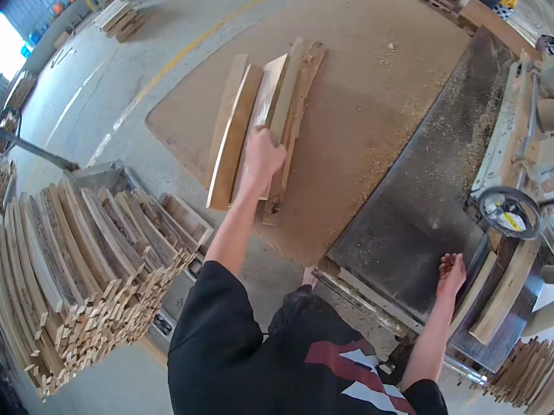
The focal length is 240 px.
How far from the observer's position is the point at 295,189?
656mm

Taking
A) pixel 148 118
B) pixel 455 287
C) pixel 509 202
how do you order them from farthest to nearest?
pixel 148 118, pixel 455 287, pixel 509 202

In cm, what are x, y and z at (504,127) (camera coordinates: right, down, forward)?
(74.9, -27.1, 48.1)

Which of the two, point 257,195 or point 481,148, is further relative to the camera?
point 481,148

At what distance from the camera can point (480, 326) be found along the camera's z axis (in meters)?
0.476

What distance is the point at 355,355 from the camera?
318 millimetres

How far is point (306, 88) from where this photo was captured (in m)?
0.677

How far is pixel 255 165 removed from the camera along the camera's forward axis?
19.10 inches

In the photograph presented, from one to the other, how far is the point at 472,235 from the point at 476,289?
181 millimetres

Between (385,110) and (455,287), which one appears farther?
(385,110)

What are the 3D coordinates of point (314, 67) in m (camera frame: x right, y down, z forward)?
(0.116, -0.482, 0.707)

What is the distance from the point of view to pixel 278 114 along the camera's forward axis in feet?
1.913

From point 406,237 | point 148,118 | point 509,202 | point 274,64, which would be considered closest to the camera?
point 509,202

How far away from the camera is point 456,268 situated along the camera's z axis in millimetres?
490

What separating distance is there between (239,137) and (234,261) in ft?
1.120

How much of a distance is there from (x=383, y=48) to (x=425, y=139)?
430mm

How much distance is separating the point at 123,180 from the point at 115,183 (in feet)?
0.241

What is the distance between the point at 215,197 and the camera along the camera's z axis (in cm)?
57.0

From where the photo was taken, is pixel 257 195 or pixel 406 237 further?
pixel 406 237

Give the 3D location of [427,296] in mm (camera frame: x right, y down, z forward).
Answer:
(427, 266, 554)

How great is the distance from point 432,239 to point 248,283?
1150mm

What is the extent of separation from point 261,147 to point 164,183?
1.394 metres

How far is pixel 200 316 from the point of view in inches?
9.32
